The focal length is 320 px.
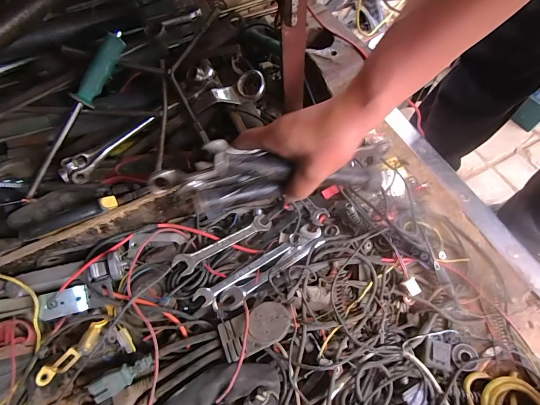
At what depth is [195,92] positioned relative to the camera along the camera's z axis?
45.5 centimetres

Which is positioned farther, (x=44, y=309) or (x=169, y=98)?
(x=169, y=98)

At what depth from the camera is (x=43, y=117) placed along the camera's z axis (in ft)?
1.385

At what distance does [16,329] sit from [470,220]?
0.625 metres

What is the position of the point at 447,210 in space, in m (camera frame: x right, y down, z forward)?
(0.271, 0.013, 0.486)

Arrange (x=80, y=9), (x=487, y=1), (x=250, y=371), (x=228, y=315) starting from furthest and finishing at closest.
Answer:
(x=80, y=9)
(x=228, y=315)
(x=250, y=371)
(x=487, y=1)

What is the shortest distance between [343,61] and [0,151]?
49.8cm

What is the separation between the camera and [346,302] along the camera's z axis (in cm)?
41.2

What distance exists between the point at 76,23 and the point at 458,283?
0.638m

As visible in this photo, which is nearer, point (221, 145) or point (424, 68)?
point (424, 68)

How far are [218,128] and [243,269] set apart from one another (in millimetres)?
212

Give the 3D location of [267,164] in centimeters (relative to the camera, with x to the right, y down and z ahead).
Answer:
(-0.2, -3.7, 31.2)

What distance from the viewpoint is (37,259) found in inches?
15.56

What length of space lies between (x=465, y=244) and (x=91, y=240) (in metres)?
0.518

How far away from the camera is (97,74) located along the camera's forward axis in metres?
0.405

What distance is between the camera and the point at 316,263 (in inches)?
16.33

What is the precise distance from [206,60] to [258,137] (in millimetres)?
233

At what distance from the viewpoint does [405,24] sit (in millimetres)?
260

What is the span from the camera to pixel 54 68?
1.479ft

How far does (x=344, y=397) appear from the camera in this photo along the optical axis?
0.373 metres

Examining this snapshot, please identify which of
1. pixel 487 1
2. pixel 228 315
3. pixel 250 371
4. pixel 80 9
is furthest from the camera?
pixel 80 9

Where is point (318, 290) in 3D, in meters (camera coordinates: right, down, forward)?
(0.063, 0.115, 0.416)
